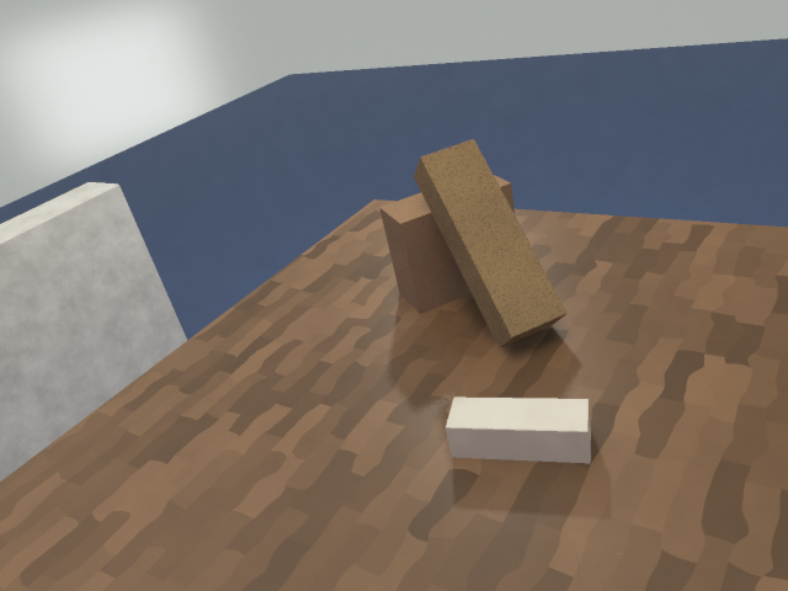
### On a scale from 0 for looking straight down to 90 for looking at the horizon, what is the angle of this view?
60°

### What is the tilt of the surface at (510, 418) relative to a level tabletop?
0°

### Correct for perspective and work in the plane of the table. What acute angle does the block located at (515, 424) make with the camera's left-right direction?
15°

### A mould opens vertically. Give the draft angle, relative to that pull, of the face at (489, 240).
45°

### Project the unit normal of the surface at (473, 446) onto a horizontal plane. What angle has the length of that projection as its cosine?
0°

